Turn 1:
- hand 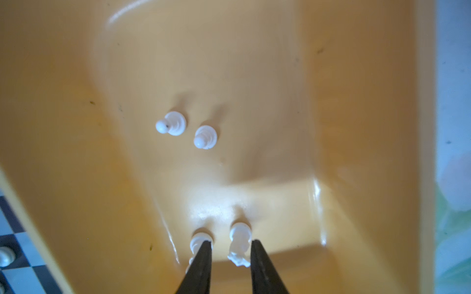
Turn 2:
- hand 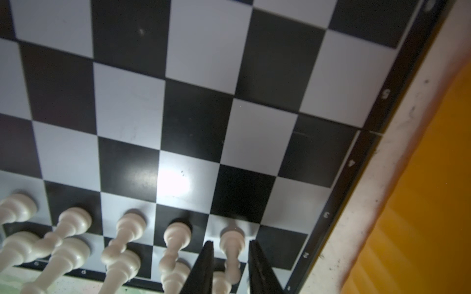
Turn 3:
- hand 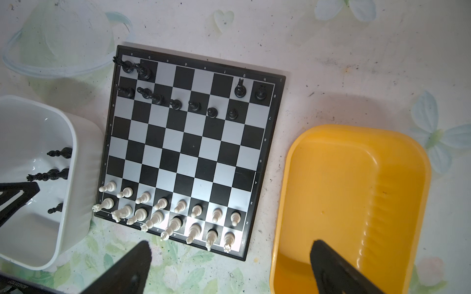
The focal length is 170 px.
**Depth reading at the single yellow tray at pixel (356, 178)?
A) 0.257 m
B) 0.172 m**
A

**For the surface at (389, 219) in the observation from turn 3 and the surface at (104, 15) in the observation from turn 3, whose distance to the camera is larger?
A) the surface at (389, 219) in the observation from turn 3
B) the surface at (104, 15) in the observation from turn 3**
B

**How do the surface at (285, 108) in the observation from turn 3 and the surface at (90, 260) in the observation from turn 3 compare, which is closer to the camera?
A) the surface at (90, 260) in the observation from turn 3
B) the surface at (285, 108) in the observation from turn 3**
B

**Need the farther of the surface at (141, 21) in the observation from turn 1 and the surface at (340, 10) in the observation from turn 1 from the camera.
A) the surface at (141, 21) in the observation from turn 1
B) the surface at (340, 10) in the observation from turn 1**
A

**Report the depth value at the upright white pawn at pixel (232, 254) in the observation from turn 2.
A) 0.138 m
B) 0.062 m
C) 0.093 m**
C

